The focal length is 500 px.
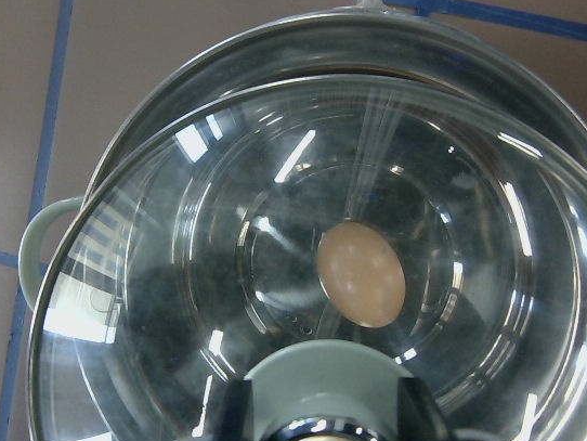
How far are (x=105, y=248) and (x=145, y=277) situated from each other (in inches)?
1.15

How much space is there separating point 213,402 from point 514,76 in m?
0.203

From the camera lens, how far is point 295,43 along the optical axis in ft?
0.680

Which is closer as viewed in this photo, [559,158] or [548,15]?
[559,158]

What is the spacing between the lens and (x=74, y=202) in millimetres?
239

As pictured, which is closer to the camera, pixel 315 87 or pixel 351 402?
pixel 351 402

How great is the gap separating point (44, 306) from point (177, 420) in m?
0.087

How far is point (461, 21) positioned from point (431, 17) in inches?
0.73

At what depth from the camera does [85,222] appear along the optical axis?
7.74 inches

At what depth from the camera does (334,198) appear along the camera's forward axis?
0.260 m

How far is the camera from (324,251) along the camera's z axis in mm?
268

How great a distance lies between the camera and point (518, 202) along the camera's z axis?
0.218 metres

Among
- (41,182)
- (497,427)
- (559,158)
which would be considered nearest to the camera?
(559,158)

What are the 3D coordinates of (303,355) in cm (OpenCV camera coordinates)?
(0.3, 4.2, 15.6)

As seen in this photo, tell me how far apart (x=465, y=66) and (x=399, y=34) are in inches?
1.16

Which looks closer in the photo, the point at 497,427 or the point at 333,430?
the point at 333,430

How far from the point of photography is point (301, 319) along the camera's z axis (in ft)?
0.929

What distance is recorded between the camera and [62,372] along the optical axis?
0.209 metres

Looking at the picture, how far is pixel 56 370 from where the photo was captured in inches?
8.14

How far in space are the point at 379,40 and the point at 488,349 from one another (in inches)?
6.47

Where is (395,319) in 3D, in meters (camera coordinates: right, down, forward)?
(0.057, 0.055, 0.278)

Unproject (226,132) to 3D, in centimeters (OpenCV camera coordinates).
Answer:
(-2.8, -3.6, 20.7)

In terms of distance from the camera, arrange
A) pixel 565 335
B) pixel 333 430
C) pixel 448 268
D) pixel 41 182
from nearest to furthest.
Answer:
pixel 333 430, pixel 565 335, pixel 448 268, pixel 41 182
